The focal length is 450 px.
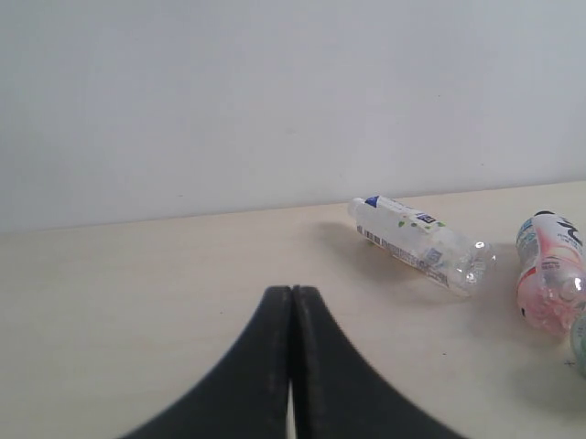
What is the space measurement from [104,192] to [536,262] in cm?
55.8

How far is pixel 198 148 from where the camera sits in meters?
0.655

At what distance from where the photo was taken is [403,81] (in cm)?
66.9

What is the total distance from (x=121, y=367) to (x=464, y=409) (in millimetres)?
295

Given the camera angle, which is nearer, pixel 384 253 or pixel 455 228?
pixel 384 253

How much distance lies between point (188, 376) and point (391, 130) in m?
0.470

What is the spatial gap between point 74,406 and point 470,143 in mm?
650

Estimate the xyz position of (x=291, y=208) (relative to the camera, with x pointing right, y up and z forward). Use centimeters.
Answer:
(0.1, -1.5, 71.4)

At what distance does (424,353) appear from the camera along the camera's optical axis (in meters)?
0.418

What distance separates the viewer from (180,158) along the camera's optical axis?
0.656 meters

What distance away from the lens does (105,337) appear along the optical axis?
0.446 m

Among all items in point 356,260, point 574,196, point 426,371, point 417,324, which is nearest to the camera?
point 426,371

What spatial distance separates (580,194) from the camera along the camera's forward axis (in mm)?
746

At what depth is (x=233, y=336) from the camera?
17.45 inches

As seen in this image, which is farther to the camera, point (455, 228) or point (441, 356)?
point (455, 228)

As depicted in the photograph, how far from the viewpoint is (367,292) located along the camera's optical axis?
505 millimetres

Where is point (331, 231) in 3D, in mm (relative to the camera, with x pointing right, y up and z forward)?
(58, -46, 639)

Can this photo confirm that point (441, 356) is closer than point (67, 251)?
Yes

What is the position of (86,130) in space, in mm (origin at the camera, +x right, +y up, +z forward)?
(-277, 93, 614)

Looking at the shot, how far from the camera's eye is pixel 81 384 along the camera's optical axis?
392 mm

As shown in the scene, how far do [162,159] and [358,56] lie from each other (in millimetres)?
316

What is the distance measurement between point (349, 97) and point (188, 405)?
0.631 m

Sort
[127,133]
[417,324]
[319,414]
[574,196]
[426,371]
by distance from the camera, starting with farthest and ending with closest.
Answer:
[574,196] → [127,133] → [417,324] → [426,371] → [319,414]
